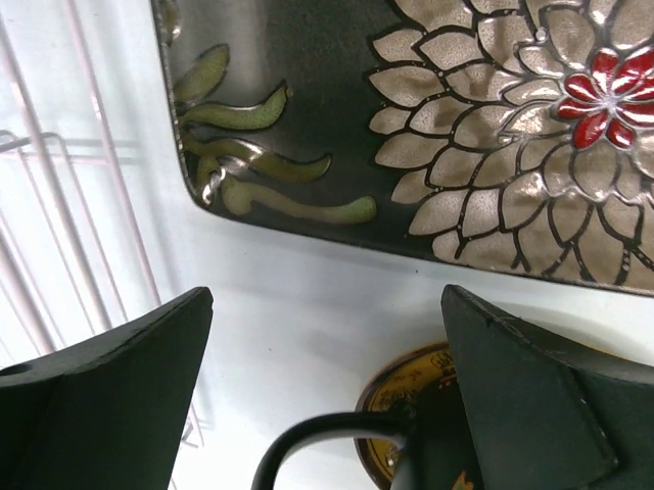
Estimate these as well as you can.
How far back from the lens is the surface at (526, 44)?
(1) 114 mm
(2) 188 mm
1

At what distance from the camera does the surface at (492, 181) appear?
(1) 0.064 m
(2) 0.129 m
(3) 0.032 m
2

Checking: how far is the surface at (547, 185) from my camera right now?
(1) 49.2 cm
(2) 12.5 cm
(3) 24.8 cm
2

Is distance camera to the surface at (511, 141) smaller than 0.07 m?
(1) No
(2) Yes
1

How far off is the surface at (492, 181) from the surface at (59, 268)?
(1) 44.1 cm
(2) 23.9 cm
2

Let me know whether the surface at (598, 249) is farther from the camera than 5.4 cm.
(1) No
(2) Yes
2

